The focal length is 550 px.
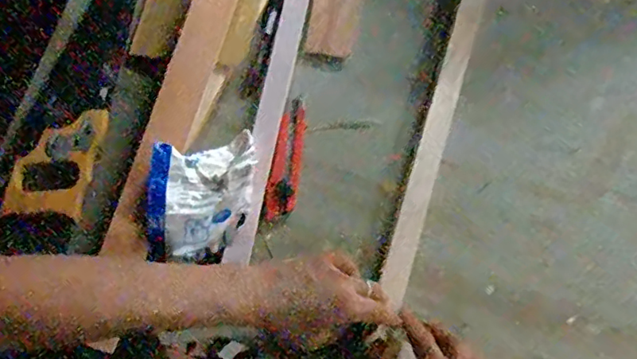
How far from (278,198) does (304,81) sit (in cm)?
14.5

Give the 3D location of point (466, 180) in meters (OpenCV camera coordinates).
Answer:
(0.158, 0.002, 0.658)

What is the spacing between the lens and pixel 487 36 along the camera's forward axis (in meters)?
0.718

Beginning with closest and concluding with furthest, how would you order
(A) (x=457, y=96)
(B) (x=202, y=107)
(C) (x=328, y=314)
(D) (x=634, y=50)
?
(C) (x=328, y=314) < (B) (x=202, y=107) < (A) (x=457, y=96) < (D) (x=634, y=50)

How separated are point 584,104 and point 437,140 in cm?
19.1

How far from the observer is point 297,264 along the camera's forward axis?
51.2 cm

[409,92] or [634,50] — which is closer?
[409,92]

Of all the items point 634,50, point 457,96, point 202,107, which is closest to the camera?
point 202,107

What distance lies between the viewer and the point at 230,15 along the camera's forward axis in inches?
25.24

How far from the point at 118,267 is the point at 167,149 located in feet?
0.536

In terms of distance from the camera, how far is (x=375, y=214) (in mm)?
626

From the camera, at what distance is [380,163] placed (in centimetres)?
64.9

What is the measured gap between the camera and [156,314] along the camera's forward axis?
421 millimetres

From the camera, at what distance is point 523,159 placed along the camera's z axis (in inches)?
26.99

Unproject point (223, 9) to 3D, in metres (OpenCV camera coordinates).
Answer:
(-0.113, -0.199, 0.637)

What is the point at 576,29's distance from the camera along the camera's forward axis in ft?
2.481

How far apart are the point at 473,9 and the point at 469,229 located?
0.271m

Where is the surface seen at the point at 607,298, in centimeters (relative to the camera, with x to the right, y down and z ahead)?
(30.2, 13.0, 66.1)

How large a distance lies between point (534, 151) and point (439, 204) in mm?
138

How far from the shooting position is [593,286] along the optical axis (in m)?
0.662

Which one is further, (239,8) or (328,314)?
(239,8)

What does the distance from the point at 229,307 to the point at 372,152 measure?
27.3cm
